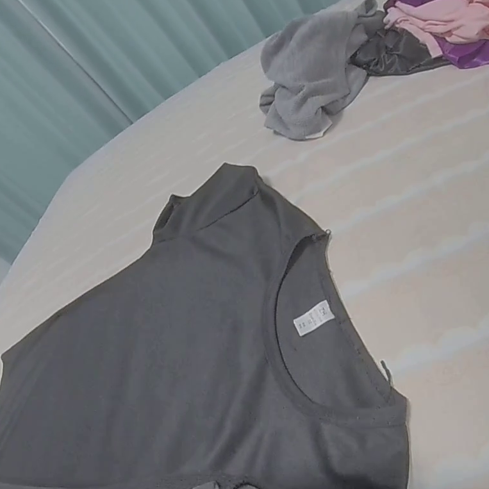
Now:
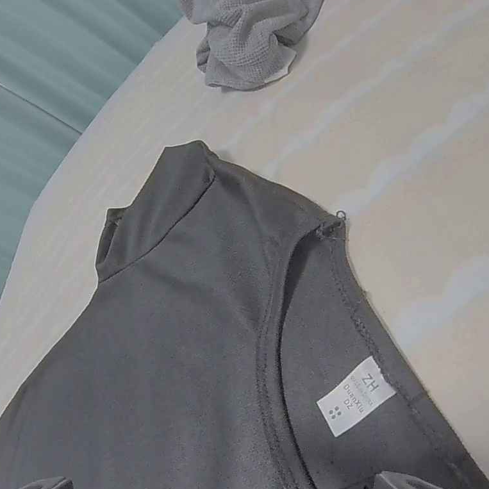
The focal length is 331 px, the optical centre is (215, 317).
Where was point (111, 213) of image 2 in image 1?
[173, 198]
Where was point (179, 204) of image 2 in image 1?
[229, 204]
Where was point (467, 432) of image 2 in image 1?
[365, 339]
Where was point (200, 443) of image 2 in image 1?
[217, 342]
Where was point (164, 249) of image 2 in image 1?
[212, 231]
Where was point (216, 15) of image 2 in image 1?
[285, 81]
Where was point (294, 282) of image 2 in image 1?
[294, 261]
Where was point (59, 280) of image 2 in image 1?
[105, 239]
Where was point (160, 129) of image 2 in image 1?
[219, 144]
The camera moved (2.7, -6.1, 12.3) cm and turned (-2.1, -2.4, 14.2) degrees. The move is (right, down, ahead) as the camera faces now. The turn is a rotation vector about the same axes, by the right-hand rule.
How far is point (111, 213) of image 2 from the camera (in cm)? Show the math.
In image 1: (173, 198)
Lens distortion: too large to triangulate
Estimated depth ≈ 33.6 cm
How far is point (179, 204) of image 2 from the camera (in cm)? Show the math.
In image 1: (229, 204)
Lens distortion: small
With the camera's turn undone = (229, 204) rotated by (2.1, 2.4, -14.2) degrees = (213, 189)
Shift in x = 213 - 179 = 34 px
Pixels from centre = 213 - 215 = -2 px
Depth = (focal length · move right - pixels from centre · move ahead) / shift = (331 · 2.7 - (-2) · 12.3) / 34 = (893.7 - (-24.6)) / 34 = 918.3 / 34 = 27.0 cm
